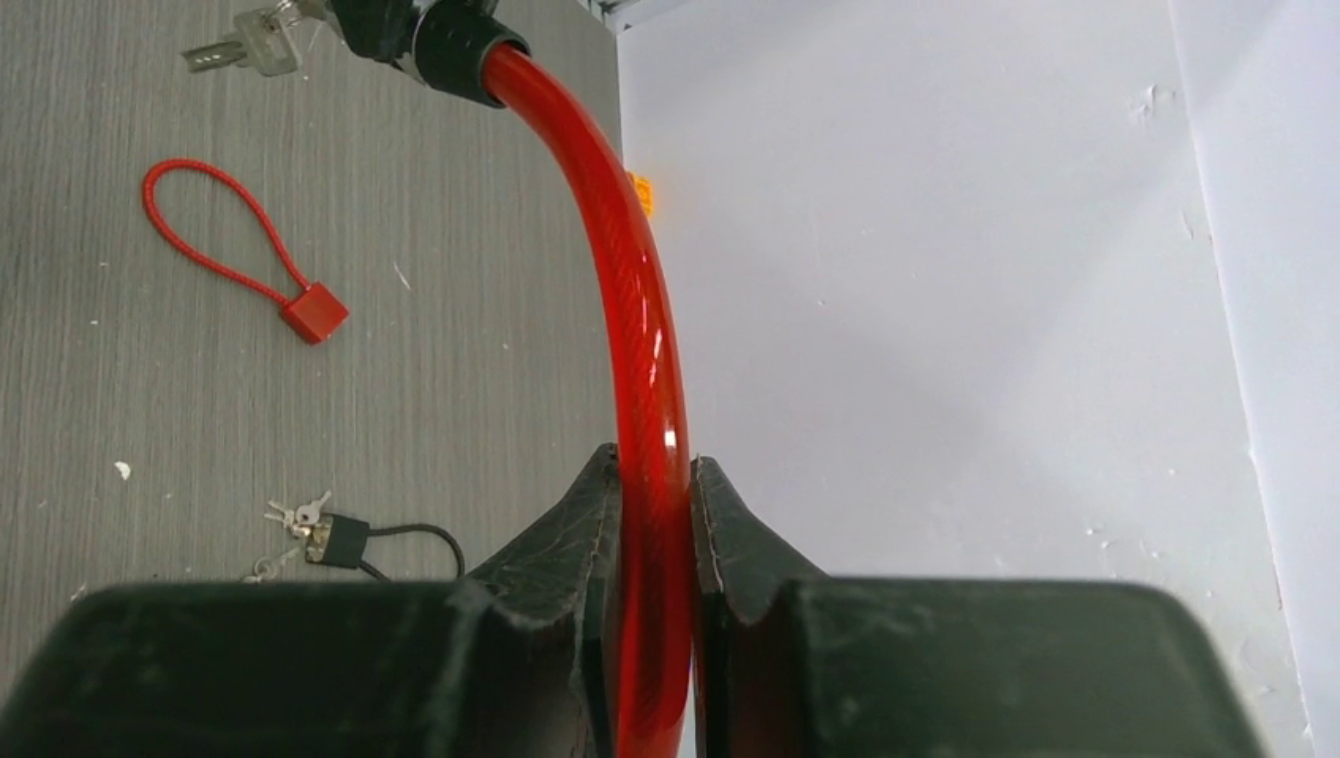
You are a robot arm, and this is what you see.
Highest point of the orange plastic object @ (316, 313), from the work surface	0.020m
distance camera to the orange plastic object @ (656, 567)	0.109m
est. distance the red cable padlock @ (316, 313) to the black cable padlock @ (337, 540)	0.157m
